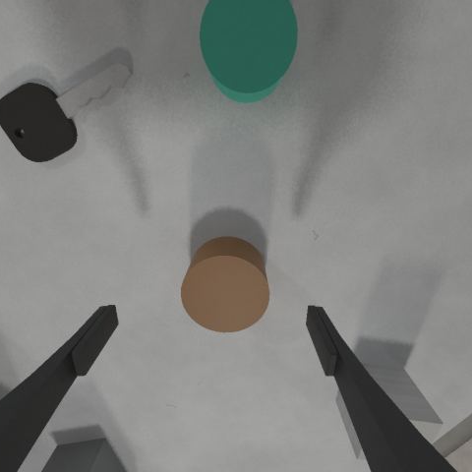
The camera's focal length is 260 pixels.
Sideways distance, fingertips to the key @ (51, 113) (cm)?
Left: 6.5 centimetres

Sideways distance, fingertips to the cylinder @ (225, 285) (cm)?
Right: 0.4 centimetres

Sideways distance, fingertips to the cap @ (248, 45) (cm)?
Right: 1.2 centimetres

Sideways distance, fingertips to pixel (363, 201) (cm)?
Right: 6.5 centimetres

